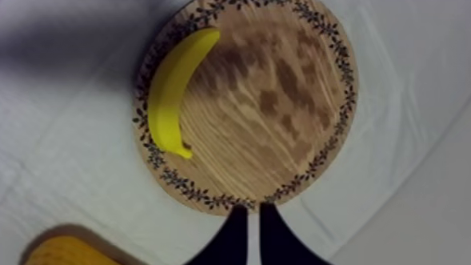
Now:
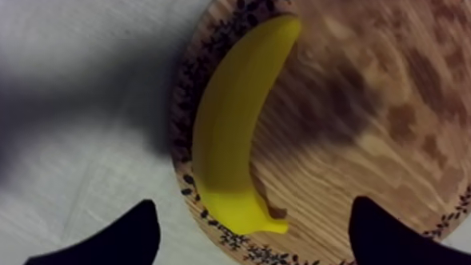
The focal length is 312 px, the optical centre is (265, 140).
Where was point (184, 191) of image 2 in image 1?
[134, 119]
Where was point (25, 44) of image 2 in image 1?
[56, 5]
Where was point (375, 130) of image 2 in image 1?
[251, 103]
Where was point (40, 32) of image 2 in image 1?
[69, 1]
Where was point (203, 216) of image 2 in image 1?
[141, 139]
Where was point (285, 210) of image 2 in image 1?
[190, 146]
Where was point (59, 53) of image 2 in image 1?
[79, 17]
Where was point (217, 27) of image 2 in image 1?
[176, 27]
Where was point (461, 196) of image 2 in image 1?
[310, 163]
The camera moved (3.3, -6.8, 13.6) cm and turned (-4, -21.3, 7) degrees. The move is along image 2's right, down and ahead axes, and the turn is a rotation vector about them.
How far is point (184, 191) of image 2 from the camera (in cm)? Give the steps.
In image 1: (134, 119)
Lens distortion: too large to triangulate
Depth by eye ≈ 20.0 cm
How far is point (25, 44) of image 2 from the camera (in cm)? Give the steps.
In image 1: (56, 5)
Lens distortion: too large to triangulate
Depth by eye ≈ 15.2 cm
